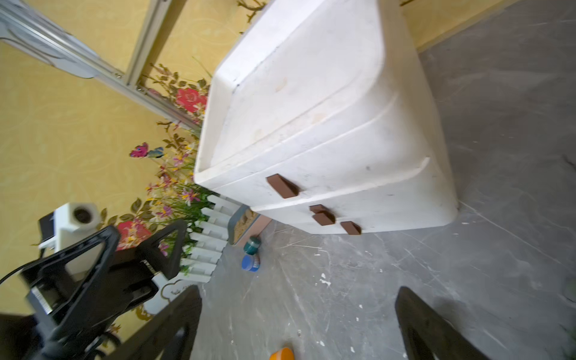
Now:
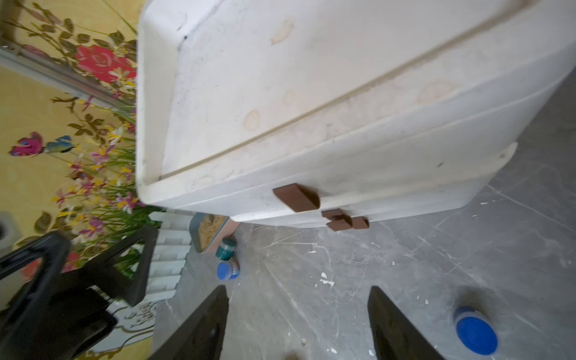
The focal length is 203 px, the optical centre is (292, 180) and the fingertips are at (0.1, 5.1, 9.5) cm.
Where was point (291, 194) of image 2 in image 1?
[276, 182]
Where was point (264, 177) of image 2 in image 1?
[257, 166]
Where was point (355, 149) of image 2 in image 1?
[296, 147]
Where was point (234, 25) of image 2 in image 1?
[262, 79]
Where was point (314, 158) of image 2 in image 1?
[278, 154]
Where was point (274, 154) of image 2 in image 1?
[258, 150]
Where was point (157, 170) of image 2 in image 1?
[207, 165]
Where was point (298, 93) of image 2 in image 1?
[279, 119]
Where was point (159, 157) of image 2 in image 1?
[209, 157]
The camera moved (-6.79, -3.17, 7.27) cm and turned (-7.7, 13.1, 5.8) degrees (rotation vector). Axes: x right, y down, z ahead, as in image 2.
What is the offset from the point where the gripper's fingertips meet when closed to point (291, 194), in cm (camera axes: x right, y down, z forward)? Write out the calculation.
In image 1: (276, 182)
Lens distortion: small
Corrected for the turn = (276, 182) rotated by (7.7, -13.1, -5.8) degrees = (226, 158)
Parallax in x = 226 − 291 = -65 px
Pixels from centre = 226 − 292 = -66 px
Depth = (focal length × move right − pixels from centre × move ahead) / parallax = (203 × (-6.79) − (-66) × 7.27) / (-65) = (-1378.37 − (-479.82)) / (-65) = -898.55 / (-65) = 13.8 cm
Right of the camera = (x − centre x) × depth / focal length = (291 − 292) × 13.8 / 203 = -0.1 cm
Down from the camera = (y − centre y) × depth / focal length = (194 − 180) × 13.8 / 203 = 1.0 cm
From the fingertips = (right, down, depth) − fingertips = (-0.1, 1.0, 13.8) − (0.1, 5.1, 9.5) = (-0.2, -4.1, 4.3) cm
Between the fingers? no
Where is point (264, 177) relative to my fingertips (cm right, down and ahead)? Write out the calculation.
In image 1: (257, 166)
Lens distortion: small
Corrected for the turn = (257, 166) rotated by (7.7, -13.1, -5.8) degrees = (202, 143)
Parallax in x = 202 − 264 = -62 px
Pixels from centre = 202 − 292 = -90 px
Depth = (focal length × move right − pixels from centre × move ahead) / parallax = (203 × (-6.79) − (-90) × 7.27) / (-62) = (-1378.37 − (-654.3)) / (-62) = -724.07 / (-62) = 11.7 cm
Right of the camera = (x − centre x) × depth / focal length = (264 − 292) × 11.7 / 203 = -1.6 cm
Down from the camera = (y − centre y) × depth / focal length = (177 − 180) × 11.7 / 203 = -0.2 cm
From the fingertips = (right, down, depth) − fingertips = (-1.6, -0.2, 11.7) − (0.1, 5.1, 9.5) = (-1.7, -5.3, 2.2) cm
Between the fingers? no
